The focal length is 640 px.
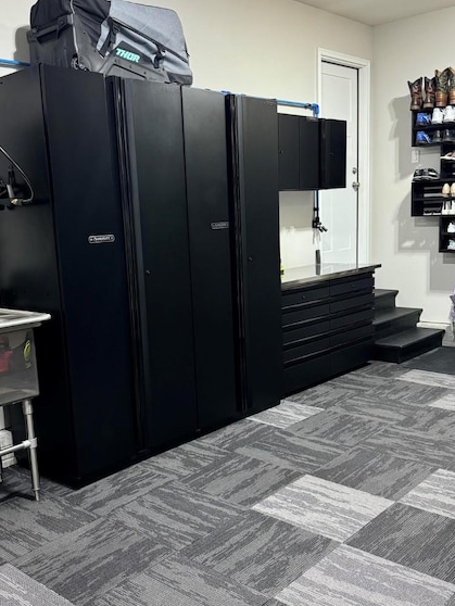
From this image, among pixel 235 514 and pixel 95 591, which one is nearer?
pixel 95 591

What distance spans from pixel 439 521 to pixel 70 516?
1.59 m

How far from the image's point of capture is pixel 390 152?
20.0ft

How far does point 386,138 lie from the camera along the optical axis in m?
6.10

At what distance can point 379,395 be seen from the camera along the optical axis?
437 cm

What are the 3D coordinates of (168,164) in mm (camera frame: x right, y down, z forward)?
(-310, -726, 3360)

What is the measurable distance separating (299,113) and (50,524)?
3.86 m

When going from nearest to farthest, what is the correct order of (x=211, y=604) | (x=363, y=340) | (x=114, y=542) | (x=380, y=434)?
1. (x=211, y=604)
2. (x=114, y=542)
3. (x=380, y=434)
4. (x=363, y=340)

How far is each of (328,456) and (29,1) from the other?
2872mm

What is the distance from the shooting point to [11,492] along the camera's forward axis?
304 centimetres

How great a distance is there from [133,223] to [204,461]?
1.30 m

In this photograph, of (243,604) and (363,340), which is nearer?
(243,604)

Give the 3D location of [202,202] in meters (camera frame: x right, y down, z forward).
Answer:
(-0.14, -0.56, 3.57)

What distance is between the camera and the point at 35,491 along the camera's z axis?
2.92m

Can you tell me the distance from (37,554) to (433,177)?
4559 millimetres

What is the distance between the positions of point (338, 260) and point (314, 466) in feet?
9.78

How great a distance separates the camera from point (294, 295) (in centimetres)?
438

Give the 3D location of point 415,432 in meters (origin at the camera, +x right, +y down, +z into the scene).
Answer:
(1.08, 0.75, 3.70)

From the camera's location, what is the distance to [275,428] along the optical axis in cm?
380

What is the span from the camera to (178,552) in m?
2.48

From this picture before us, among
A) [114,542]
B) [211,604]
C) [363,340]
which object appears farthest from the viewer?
[363,340]

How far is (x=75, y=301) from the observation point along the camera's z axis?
296 centimetres

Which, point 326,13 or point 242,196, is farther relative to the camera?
point 326,13
